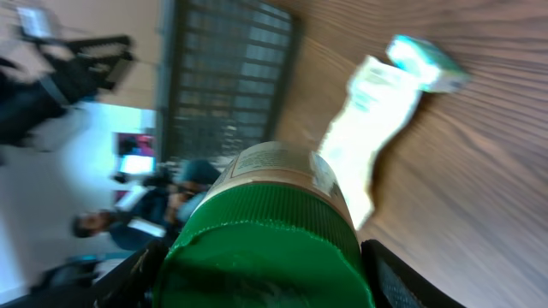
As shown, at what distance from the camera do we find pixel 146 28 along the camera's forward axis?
83.8 cm

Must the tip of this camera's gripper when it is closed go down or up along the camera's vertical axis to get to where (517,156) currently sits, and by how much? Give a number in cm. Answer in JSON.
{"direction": "up", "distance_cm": 3.2}

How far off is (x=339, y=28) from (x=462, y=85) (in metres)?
0.258

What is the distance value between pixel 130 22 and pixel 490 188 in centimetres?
93.2

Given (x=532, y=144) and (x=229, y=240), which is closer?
(x=229, y=240)

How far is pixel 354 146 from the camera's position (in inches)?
16.04

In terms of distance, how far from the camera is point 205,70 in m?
0.534

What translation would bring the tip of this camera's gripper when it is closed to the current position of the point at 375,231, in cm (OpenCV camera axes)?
(14.9, 7.7, 30.1)

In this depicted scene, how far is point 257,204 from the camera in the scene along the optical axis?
3.10 inches

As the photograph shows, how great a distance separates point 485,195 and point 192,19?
483 mm

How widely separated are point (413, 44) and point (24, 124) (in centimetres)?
51.8

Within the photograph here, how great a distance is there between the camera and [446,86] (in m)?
0.293

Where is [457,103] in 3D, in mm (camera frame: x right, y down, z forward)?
(204, -54, 302)

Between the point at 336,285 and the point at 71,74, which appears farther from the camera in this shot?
the point at 71,74

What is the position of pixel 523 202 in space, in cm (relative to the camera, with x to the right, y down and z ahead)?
(22.5, 4.4, 24.6)

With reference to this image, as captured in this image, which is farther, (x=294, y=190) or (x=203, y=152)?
(x=203, y=152)

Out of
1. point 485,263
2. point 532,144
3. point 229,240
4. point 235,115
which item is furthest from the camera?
point 235,115

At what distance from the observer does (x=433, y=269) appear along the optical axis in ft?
1.037

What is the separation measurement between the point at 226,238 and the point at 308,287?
27mm

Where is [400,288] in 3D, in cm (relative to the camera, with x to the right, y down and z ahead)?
(3.2, 3.4, 6.8)

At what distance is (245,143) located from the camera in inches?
27.00

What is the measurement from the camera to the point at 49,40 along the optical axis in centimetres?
37.8

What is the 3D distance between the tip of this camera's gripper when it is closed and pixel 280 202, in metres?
0.026

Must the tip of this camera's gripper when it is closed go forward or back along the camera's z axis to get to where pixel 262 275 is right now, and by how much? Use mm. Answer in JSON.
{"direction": "back", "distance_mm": 19}

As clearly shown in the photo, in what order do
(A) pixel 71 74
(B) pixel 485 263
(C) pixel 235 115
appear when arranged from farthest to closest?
(C) pixel 235 115, (A) pixel 71 74, (B) pixel 485 263

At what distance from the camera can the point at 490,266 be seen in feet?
0.873

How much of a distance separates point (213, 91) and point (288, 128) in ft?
0.608
